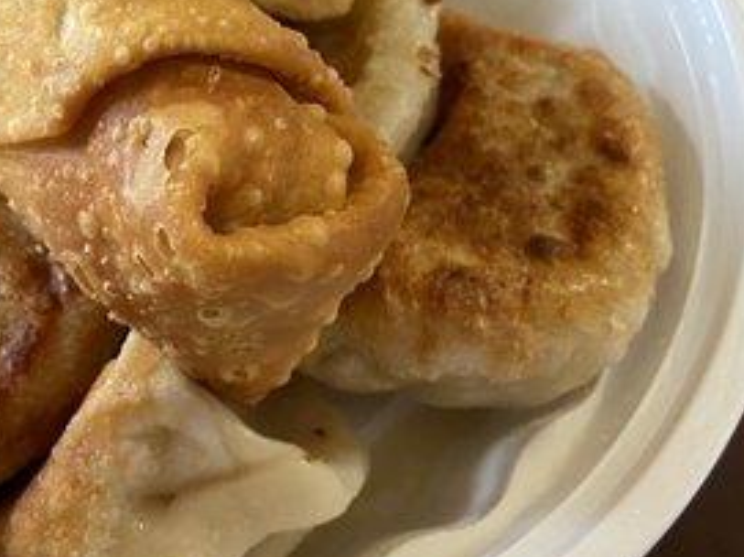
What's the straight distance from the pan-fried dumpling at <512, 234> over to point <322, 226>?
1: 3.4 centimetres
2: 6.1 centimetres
2
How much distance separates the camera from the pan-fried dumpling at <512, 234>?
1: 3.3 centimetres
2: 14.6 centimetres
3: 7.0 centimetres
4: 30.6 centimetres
4
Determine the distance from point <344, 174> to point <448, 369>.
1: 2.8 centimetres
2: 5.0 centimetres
2
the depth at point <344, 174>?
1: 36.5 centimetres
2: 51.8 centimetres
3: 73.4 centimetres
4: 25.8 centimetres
4
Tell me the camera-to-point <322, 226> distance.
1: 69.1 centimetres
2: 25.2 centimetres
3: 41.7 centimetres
2
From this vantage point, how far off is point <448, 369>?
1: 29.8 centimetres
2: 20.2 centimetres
1
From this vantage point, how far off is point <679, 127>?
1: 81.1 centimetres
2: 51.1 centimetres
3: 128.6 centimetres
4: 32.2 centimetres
4
